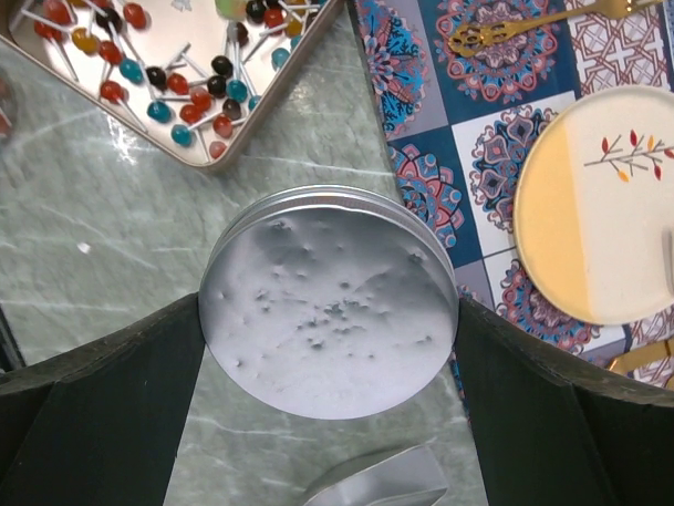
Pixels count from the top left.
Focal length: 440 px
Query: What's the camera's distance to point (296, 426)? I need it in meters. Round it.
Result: 0.38 meters
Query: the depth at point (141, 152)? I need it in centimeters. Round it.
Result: 33 centimeters
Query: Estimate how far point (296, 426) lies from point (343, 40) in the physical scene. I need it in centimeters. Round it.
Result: 32 centimeters
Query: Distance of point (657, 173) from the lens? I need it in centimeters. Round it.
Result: 38 centimeters
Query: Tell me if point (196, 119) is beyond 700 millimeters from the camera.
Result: no
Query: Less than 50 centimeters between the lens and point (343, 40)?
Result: yes
